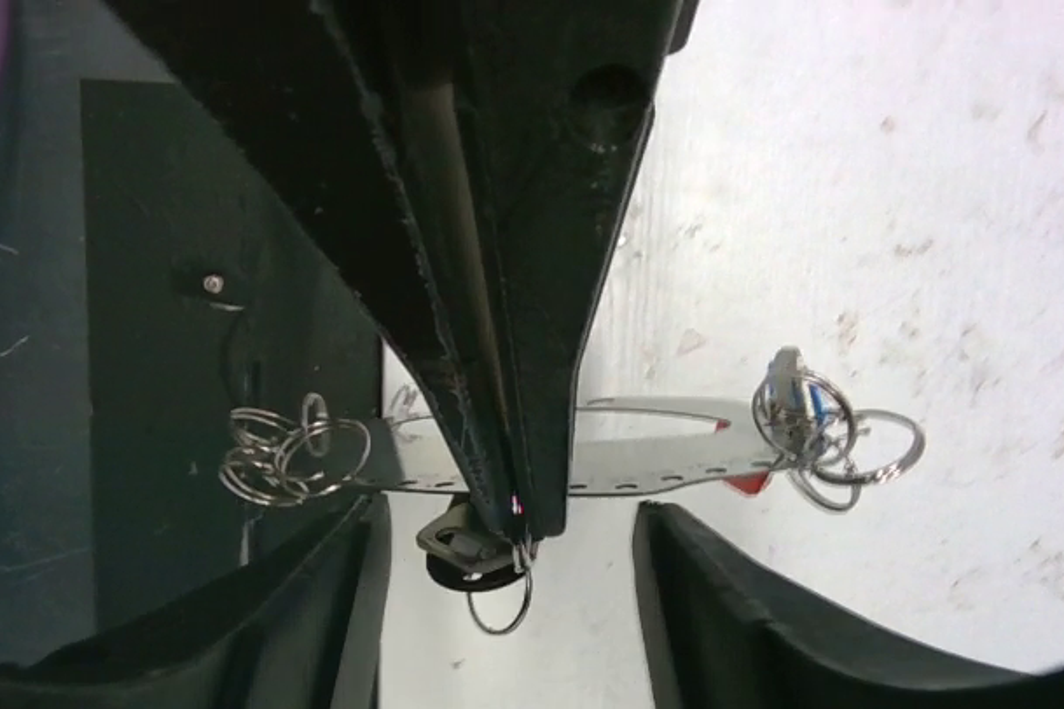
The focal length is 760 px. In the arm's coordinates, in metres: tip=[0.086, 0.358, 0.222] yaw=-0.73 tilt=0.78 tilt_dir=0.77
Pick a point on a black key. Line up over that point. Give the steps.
Black key: pixel (460, 547)
Spot straight below the gripper: (510, 510)
Gap right in the picture ~ -0.010 m
Gap up in the picture ~ -0.007 m
Picture right, in the arm's axes = (cos(yaw), sin(yaw)) = (cos(-0.73), sin(-0.73)) = (0.745, -0.667)
Picture up, in the arm's axes = (-sin(yaw), cos(yaw)) = (0.667, 0.745)
Move = gap right * picture right + gap up * picture up = -0.010 * (0.745, -0.667) + (-0.007) * (0.667, 0.745) = (-0.012, 0.001) m
New position = tip + move = (0.086, 0.358) + (-0.012, 0.001) = (0.074, 0.359) m
Length of the move = sqrt((-0.012)**2 + 0.001**2) = 0.012 m
Lined up already (within 0.02 m)? 0.012 < 0.02, so yes
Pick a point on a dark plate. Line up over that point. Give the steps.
Dark plate: pixel (175, 262)
Spot straight below the gripper: (510, 510)
Gap right in the picture ~ -0.140 m
Gap up in the picture ~ 0.071 m
Picture right, in the arm's axes = (cos(yaw), sin(yaw)) = (cos(-0.73), sin(-0.73)) = (0.745, -0.667)
Picture up, in the arm's axes = (-sin(yaw), cos(yaw)) = (0.667, 0.745)
Move = gap right * picture right + gap up * picture up = -0.140 * (0.745, -0.667) + 0.071 * (0.667, 0.745) = (-0.057, 0.146) m
New position = tip + move = (0.086, 0.358) + (-0.057, 0.146) = (0.029, 0.504) m
Length of the move = sqrt((-0.057)**2 + 0.146**2) = 0.157 m
Lined up already (within 0.02 m)? 0.157 >= 0.02, so no
